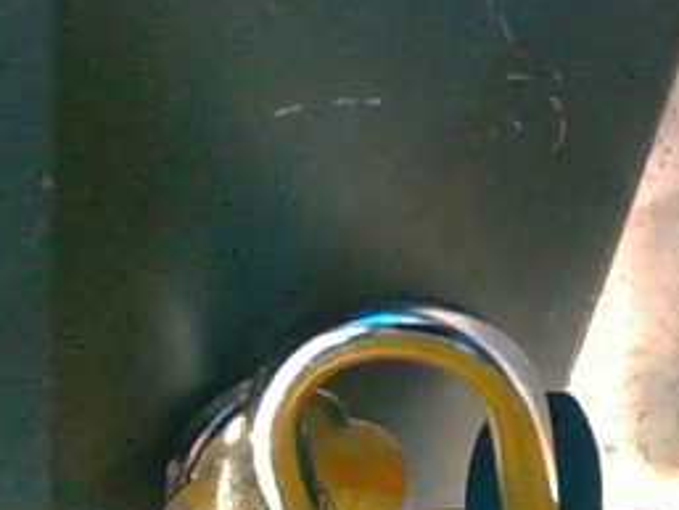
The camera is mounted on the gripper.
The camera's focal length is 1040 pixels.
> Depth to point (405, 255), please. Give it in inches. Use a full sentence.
The camera sees point (405, 255) at a depth of 3.2 in.
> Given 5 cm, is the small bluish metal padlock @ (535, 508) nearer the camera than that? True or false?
false
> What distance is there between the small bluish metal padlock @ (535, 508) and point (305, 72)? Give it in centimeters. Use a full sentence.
The direct distance between the small bluish metal padlock @ (535, 508) and point (305, 72) works out to 3.8 cm.
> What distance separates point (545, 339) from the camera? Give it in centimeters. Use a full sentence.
The camera sees point (545, 339) at a depth of 10.1 cm.
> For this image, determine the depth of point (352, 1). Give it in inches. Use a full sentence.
Point (352, 1) is at a depth of 2.6 in.
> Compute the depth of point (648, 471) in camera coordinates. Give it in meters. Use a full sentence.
Point (648, 471) sits 0.107 m from the camera.
